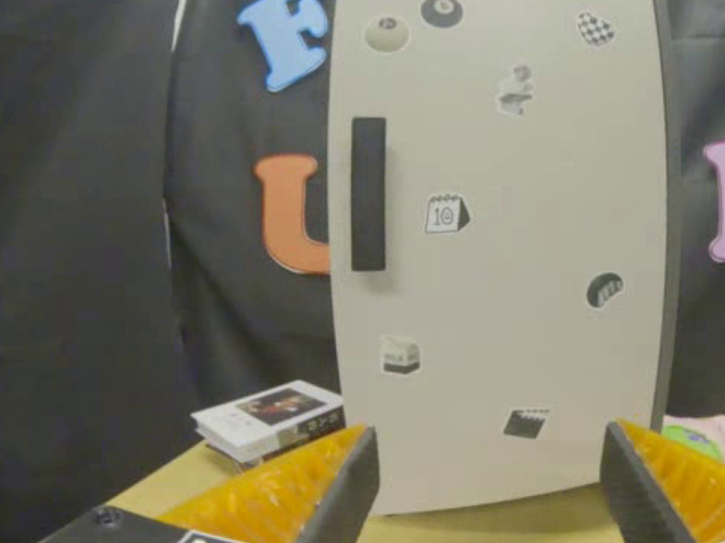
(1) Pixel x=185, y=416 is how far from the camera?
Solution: 1.192 meters
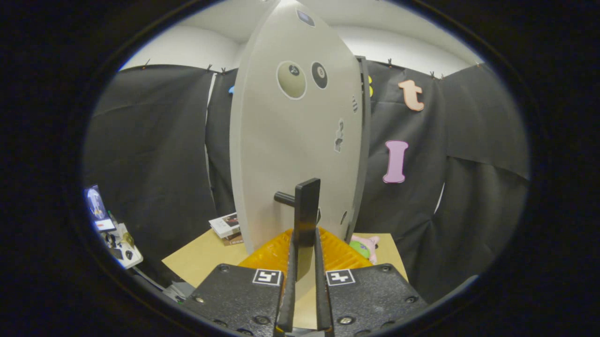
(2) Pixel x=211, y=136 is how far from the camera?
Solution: 0.982 meters
